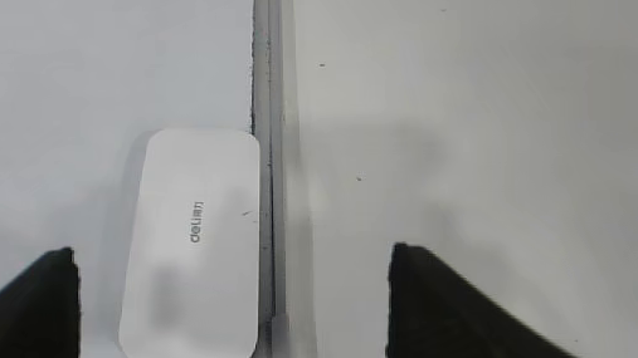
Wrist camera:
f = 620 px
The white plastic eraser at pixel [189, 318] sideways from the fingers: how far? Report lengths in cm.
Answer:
1.7 centimeters left
